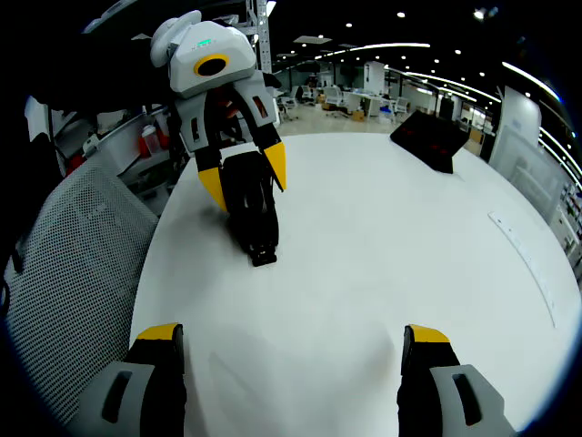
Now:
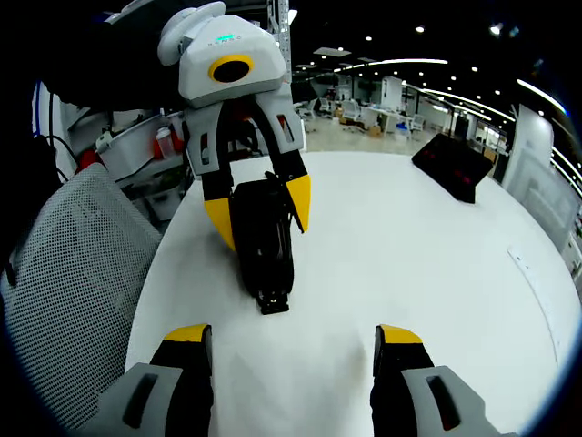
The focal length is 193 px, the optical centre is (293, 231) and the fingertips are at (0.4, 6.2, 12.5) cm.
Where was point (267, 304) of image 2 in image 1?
[258, 255]
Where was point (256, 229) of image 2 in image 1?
[244, 189]
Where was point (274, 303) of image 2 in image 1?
[263, 255]
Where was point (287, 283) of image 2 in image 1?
[274, 236]
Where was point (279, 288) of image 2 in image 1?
[267, 241]
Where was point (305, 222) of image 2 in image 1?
[283, 181]
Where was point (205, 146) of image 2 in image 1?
[196, 128]
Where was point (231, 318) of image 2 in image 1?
[226, 276]
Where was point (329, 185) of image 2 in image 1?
[310, 161]
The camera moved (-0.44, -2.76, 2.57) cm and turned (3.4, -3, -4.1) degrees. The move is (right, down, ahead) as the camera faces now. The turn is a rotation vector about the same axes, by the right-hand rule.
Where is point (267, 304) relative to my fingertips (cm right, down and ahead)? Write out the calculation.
Match in image 1: (258, 255)
Lens distortion: too large to triangulate
Depth ≈ 15.9 cm
Right of the camera ≈ -2.2 cm
Down from the camera ≈ 6.4 cm
From the fingertips = (right, down, depth) - fingertips = (-2.2, 6.4, 15.9) - (0.4, 6.2, 12.5) = (-2.6, 0.2, 3.4) cm
Between the fingers? no
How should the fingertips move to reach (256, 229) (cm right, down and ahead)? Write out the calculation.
Match in image 1: (244, 189)
Lens distortion: small
With the camera's turn undone = (244, 189) rotated by (-3.4, 3, 4.1) degrees = (258, 198)
Disparity in y = 198 - 229 = -31 px
Pixels from centre = 198 - 231 = -33 px
Depth = (focal length · move down - pixels from centre · move ahead) / disparity = (193 · (-2.76) - (-33) · 2.57) / (-31) = (-532.68 - (-84.81)) / (-31) = -447.87 / (-31) = 14.4 cm
Right of the camera = (x - centre x) · depth / focal length = (256 - 293) · 14.4 / 193 = -2.8 cm
Down from the camera = (y - centre y) · depth / focal length = (229 - 231) · 14.4 / 193 = -0.1 cm
From the fingertips = (right, down, depth) - fingertips = (-2.8, -0.1, 14.4) - (0.4, 6.2, 12.5) = (-3.2, -6.3, 1.9) cm
Between the fingers? no
